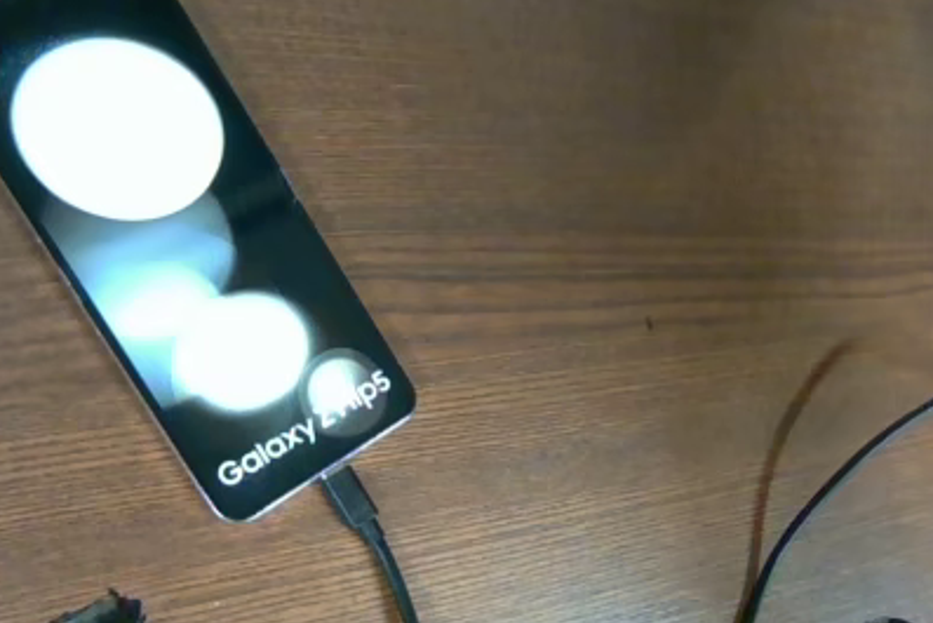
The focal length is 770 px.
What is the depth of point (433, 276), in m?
0.27
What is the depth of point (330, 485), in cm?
23.7
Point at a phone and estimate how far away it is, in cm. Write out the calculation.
Position in the image: (74, 67)
Endpoints: (65, 281), (267, 151)
Size in the image = sqrt((267 - 65)^2 + (281 - 151)^2) = 240 px
Real size ≈ 7.1 cm
Distance from the camera = focal length * real size / size in the image = 770 * 7.1 / 240 = 22.8 cm
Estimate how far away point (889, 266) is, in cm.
36.6
